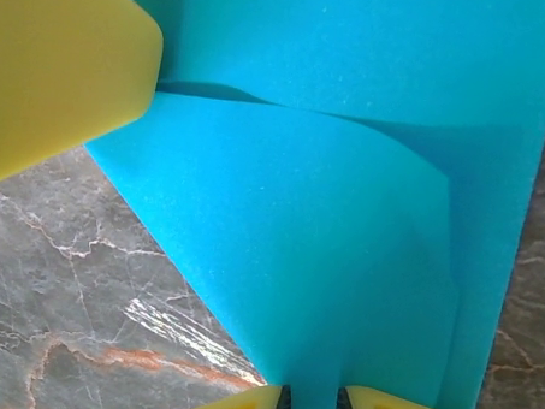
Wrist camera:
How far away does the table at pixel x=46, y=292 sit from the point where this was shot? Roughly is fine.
~0.13 m

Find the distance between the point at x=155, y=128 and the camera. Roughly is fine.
~0.09 m

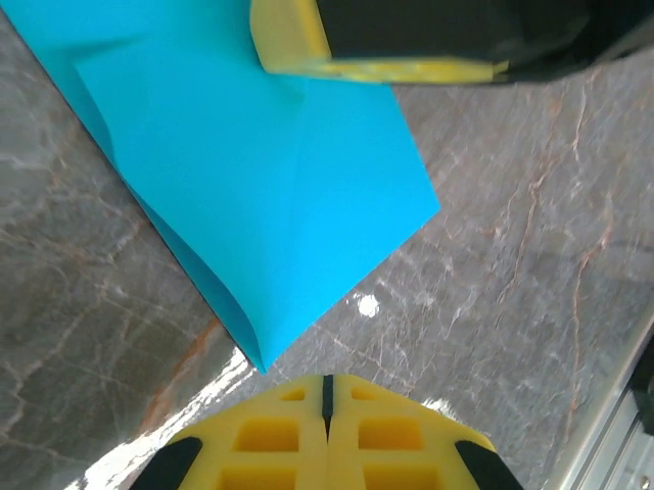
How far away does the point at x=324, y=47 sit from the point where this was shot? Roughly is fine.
~0.08 m

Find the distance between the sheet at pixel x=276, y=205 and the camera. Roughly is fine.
~0.12 m

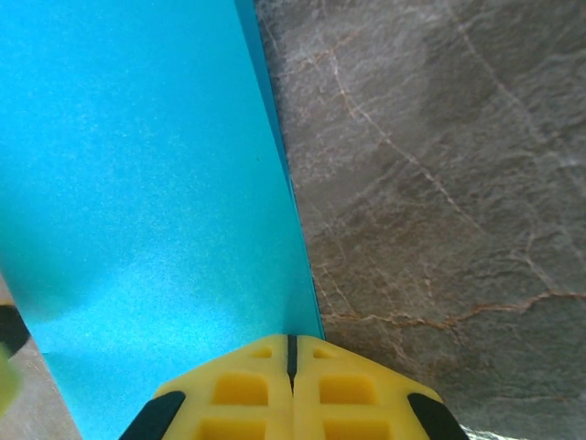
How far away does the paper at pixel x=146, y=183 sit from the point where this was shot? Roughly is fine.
~0.09 m

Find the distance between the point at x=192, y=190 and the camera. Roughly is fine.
~0.08 m

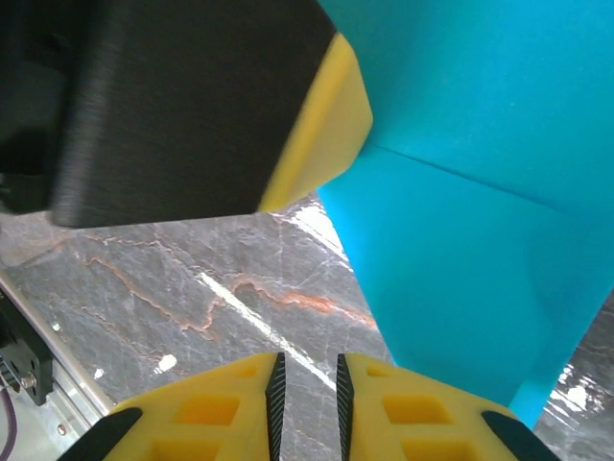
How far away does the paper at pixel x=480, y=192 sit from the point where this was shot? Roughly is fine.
~0.09 m

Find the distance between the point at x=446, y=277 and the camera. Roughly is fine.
~0.10 m

